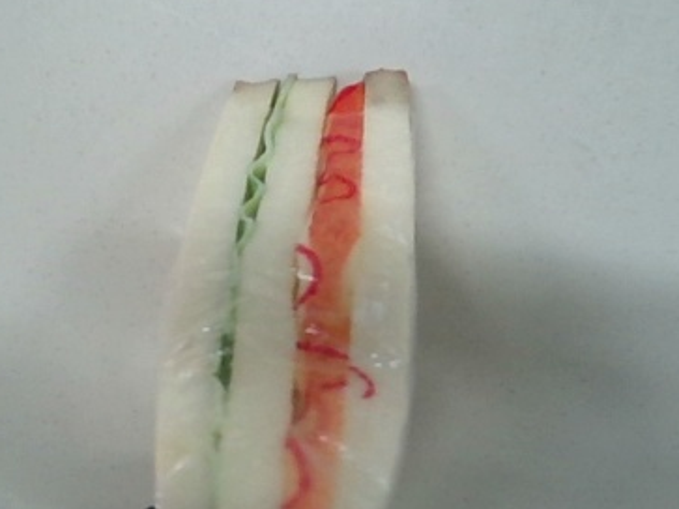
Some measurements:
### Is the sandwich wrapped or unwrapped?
The sandwich is wrapped in clear film.

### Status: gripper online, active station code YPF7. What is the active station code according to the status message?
YPF7

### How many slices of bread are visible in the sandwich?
There are three slices of bread visible.

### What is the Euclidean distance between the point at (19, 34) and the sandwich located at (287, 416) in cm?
roughly 13.7 centimeters

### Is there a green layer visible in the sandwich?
Yes, there is.

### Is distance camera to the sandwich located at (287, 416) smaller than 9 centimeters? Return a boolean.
false

